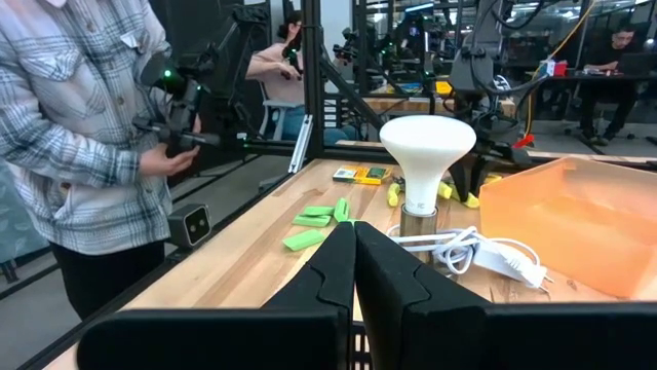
If a person carried the green eraser block near x=311, y=236 to the white domed lamp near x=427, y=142, would they be moving it farther from the camera or closer to the camera?
Answer:
Closer.
To bring the white domed lamp to the green eraser block near x=311, y=236, is the motion to the right or to the left in the image?
Answer:
Left.
To head to the green eraser block near x=311, y=236, should the white domed lamp move down or up in the image?
Answer:
Down.
